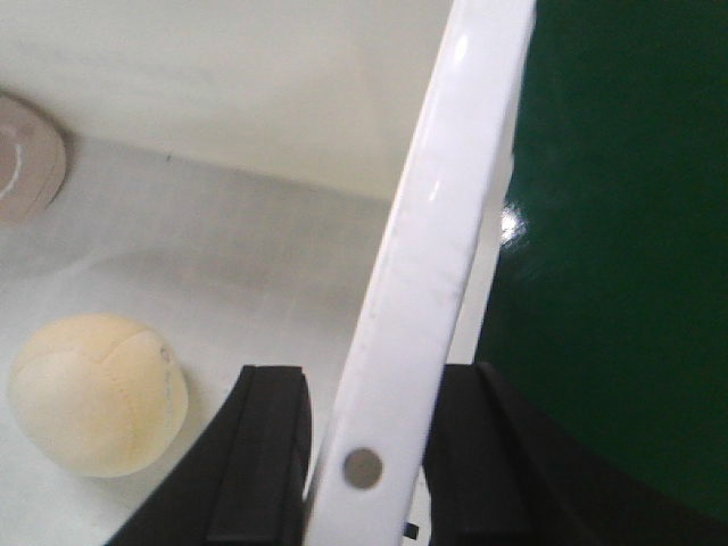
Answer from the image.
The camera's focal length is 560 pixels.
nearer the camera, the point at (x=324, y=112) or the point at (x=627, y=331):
The point at (x=324, y=112)
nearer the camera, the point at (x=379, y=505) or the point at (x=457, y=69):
The point at (x=379, y=505)
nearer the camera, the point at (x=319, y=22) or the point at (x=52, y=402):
The point at (x=319, y=22)
